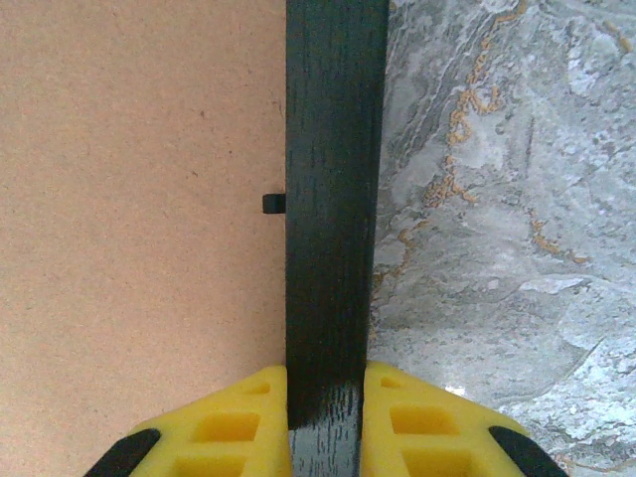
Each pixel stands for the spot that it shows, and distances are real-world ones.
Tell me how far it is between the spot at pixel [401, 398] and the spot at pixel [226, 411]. About 3.3 cm
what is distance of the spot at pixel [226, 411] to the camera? About 7.1 cm
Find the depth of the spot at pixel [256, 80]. About 9.9 cm
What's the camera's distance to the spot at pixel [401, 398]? About 7.3 cm
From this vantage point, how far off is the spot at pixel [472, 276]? About 10.2 cm
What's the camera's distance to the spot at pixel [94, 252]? About 12.5 cm
